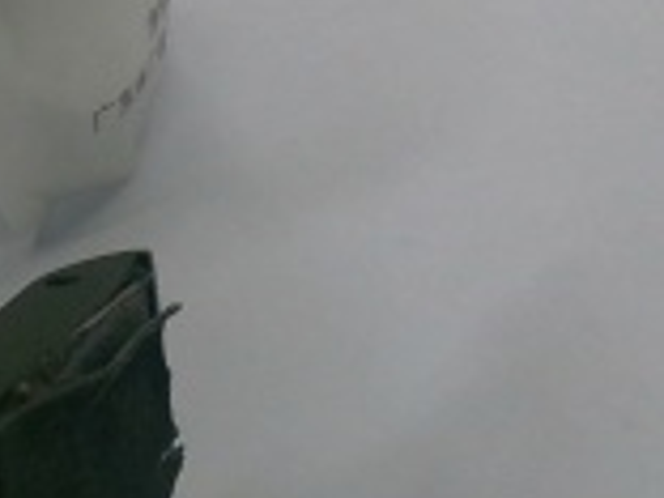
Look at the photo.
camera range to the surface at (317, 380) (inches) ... 6.8
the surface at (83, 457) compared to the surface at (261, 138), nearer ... surface at (83, 457)
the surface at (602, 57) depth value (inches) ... 9.0
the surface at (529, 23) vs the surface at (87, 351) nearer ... surface at (87, 351)
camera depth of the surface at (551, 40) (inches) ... 9.1
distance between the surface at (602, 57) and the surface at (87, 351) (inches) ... 7.0
